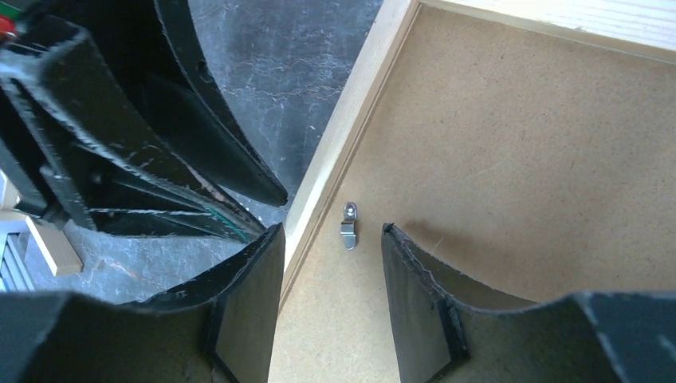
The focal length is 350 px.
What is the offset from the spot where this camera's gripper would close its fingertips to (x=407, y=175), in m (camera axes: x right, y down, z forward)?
(0.034, -0.024, 0.008)

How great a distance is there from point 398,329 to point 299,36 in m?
0.179

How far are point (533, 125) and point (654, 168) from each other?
39mm

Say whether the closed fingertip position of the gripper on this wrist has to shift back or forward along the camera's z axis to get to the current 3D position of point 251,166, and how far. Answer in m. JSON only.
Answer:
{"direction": "forward", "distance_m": 0.022}

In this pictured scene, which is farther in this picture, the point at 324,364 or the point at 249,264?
the point at 324,364

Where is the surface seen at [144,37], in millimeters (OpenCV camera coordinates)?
(-72, -58, 128)

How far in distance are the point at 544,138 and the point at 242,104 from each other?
0.606ft

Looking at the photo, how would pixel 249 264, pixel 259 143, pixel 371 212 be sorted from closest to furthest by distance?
pixel 249 264 < pixel 371 212 < pixel 259 143

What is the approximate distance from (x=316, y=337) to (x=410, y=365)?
10.0cm

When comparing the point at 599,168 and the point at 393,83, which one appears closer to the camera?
the point at 599,168

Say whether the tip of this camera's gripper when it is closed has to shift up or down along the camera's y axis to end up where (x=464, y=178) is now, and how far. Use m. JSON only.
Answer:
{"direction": "up", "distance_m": 0.023}

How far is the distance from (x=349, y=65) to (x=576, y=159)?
11.9cm

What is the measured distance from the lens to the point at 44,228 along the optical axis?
412mm

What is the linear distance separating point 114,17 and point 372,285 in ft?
0.490

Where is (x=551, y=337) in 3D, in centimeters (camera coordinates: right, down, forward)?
(2.4, 1.6, 3.7)

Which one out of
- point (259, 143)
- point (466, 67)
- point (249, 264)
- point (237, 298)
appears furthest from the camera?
point (259, 143)

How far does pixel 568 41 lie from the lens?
0.418 ft

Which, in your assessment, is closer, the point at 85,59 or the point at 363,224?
the point at 85,59

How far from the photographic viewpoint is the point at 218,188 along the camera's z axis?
149mm

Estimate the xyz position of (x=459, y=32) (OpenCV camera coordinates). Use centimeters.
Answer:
(5.3, -6.9, 14.8)

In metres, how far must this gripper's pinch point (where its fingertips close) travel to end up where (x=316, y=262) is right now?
0.042

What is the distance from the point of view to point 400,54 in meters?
0.160

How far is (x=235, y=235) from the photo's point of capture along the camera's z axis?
0.565ft

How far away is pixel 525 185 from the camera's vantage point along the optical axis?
0.132 meters

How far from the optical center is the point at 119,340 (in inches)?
1.61

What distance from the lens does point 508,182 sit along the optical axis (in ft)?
0.444

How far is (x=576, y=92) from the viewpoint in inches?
4.93
